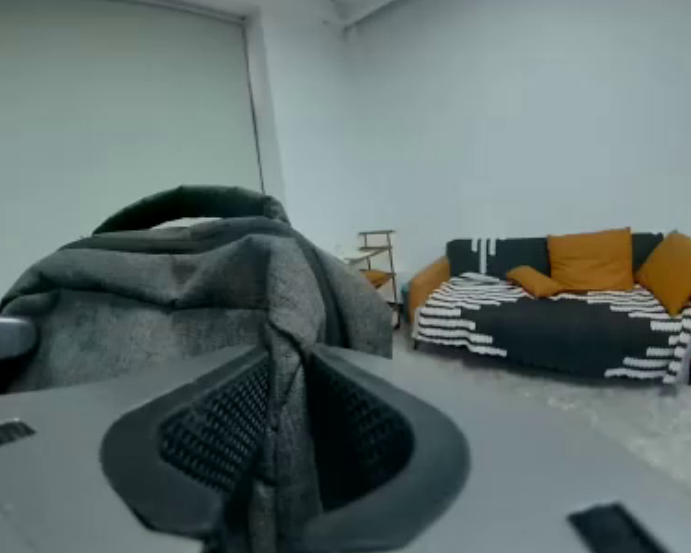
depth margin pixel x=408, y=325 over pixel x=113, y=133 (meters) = 1.64
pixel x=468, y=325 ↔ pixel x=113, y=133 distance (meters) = 2.57
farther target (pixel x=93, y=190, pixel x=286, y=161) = pixel x=286, y=161
